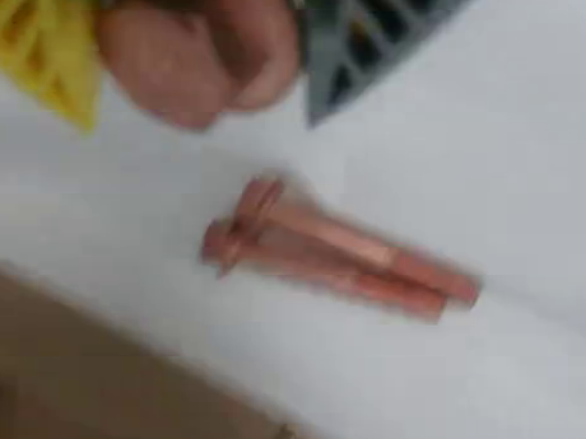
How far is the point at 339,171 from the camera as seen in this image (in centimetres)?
35.4

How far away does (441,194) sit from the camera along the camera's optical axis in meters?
0.36

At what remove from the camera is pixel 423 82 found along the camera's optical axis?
364mm

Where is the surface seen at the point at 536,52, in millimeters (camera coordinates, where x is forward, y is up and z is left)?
(366, 101, -147)

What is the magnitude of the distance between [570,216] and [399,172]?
0.10 meters

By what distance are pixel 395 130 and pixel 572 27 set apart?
121 mm

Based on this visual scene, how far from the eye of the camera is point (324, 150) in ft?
1.17

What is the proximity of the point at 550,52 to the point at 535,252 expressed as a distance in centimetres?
12.1

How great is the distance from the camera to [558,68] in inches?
14.33

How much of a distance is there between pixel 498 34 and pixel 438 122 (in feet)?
0.22

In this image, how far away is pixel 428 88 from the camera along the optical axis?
0.36m

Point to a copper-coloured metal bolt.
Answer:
[192,43]

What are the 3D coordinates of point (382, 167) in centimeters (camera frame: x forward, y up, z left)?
(35.5, 3.1, -5.4)

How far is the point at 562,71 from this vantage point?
364 mm

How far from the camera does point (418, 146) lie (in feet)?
1.18
